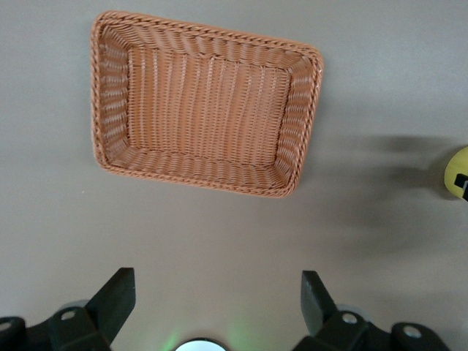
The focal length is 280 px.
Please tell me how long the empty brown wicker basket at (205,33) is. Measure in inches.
13.5 inches
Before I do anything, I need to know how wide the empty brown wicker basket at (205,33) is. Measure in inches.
9.5 inches
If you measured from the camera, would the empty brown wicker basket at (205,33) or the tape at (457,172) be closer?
the empty brown wicker basket
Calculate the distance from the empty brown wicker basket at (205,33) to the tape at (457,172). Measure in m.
0.504 meters
